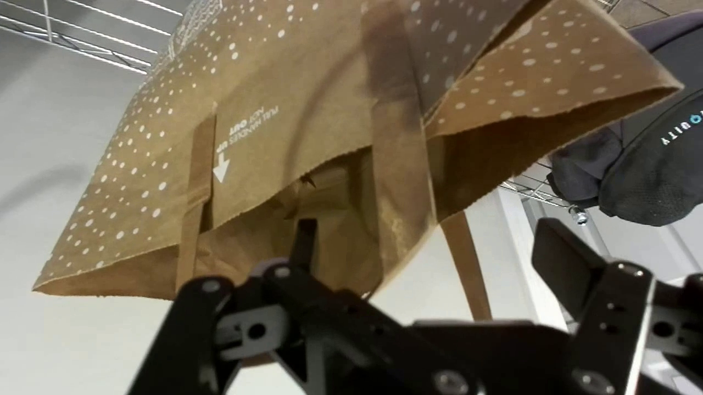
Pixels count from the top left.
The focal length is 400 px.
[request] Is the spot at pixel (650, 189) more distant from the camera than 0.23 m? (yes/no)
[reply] Yes
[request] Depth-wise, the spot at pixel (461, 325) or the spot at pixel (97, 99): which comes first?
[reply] spot at pixel (461, 325)
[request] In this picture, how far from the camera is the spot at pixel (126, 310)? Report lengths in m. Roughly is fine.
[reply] 0.60
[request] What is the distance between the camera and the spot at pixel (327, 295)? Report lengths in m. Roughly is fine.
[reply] 0.10
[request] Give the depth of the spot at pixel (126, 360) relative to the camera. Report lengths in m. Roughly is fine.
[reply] 0.56
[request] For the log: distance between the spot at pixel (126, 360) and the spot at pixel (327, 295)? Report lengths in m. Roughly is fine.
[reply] 0.59
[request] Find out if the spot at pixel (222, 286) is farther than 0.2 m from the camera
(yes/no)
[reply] No
